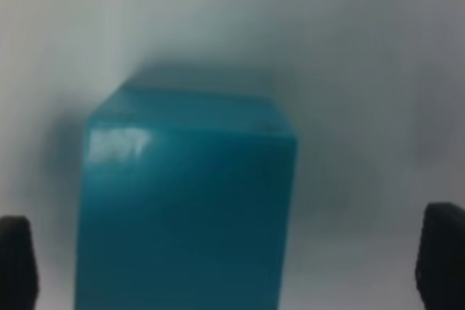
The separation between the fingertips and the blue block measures twenty-nine millimetres.
